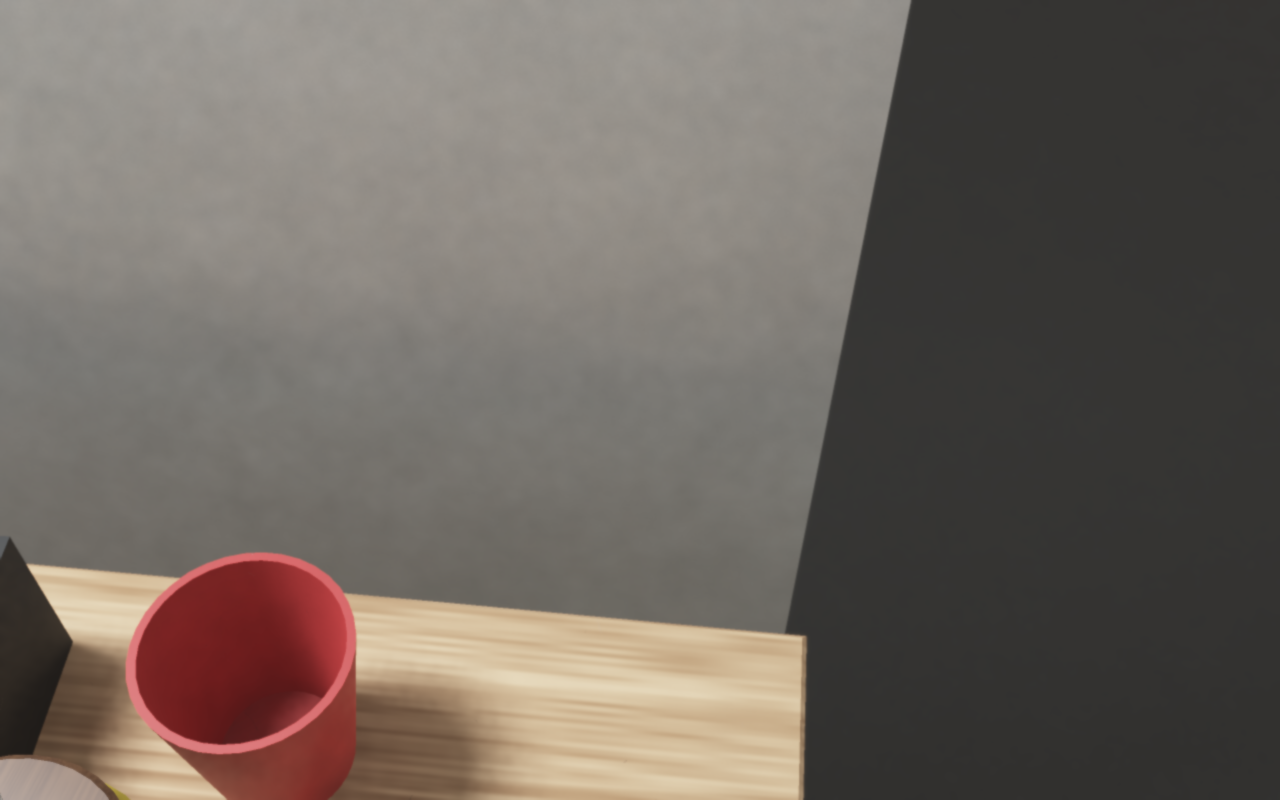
Input: please estimate depth for the cup at (x=251, y=676)
Output: About 51.7 centimetres
Input: Does the surface at (x=1044, y=501) lie beyond 98 centimetres of the camera? Return a boolean.
Output: True
Input: Can you see whether the surface at (x=1189, y=403) or the surface at (x=203, y=382) is farther from the camera?
Output: The surface at (x=1189, y=403)
Input: Who's closer to the camera, the surface at (x=717, y=234) or the surface at (x=188, y=685)?
Output: The surface at (x=188, y=685)
Input: Report the depth value at the surface at (x=1188, y=669).
Output: About 140.5 centimetres
Input: What depth would a depth sensor at the camera report for the surface at (x=1029, y=616)?
Output: About 144.1 centimetres
